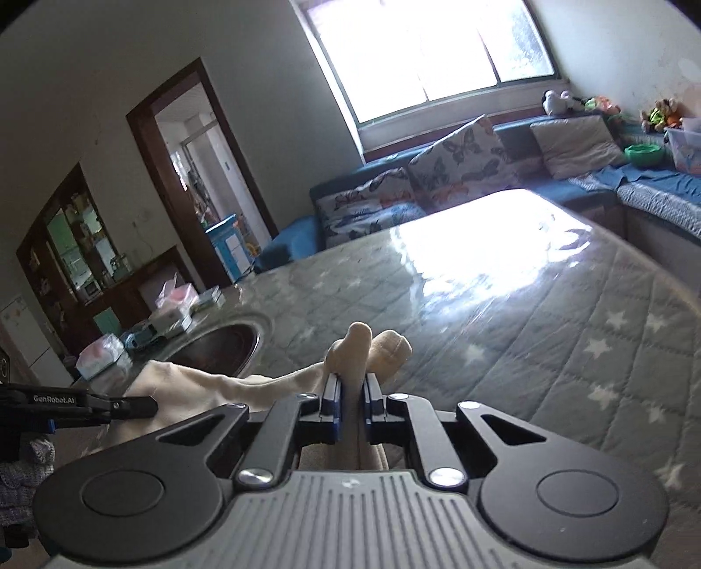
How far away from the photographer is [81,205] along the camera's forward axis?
240.9 centimetres

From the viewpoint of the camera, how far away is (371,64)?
2.267 meters

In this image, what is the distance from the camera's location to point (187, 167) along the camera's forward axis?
3614mm

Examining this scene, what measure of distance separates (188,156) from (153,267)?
7.445 feet

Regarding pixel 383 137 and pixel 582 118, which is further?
pixel 383 137

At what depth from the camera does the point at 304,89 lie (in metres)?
1.843

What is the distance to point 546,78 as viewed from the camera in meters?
1.992

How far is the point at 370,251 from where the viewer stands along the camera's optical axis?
55.7 centimetres

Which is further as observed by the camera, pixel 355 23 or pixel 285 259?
pixel 355 23

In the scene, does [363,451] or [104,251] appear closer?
[363,451]

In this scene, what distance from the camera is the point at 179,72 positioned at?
1.773 m

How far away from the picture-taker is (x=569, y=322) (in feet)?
0.723

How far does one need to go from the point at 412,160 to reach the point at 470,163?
355 mm

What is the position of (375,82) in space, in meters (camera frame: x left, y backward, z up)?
(-0.216, -2.350, 1.929)

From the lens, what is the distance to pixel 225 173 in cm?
408.5

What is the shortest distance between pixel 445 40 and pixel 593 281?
2977 mm

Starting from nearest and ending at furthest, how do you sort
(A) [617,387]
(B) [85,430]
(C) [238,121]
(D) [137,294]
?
(A) [617,387] → (B) [85,430] → (C) [238,121] → (D) [137,294]

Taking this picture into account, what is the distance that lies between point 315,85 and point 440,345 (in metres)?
2.193

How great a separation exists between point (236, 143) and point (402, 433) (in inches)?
96.29

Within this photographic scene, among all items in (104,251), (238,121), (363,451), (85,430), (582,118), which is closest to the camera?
(363,451)

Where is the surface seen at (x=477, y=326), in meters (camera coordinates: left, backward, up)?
(-0.111, -0.271, -0.020)

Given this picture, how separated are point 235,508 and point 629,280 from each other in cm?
33.5

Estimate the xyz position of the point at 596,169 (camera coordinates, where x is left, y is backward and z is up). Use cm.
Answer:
(-143.0, -137.1, 78.2)
